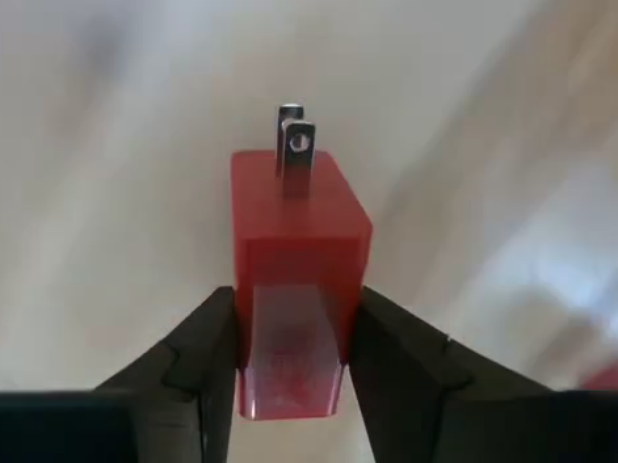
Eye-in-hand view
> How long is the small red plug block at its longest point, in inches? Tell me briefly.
It's about 3.0 in long.
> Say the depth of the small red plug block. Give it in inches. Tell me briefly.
Estimated at 3.3 in.
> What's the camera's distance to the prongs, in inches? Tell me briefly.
It's about 3.6 in away.
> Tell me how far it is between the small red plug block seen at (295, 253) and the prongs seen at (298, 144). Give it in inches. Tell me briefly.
The distance is about 1.0 in.
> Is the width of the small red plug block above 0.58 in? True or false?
true
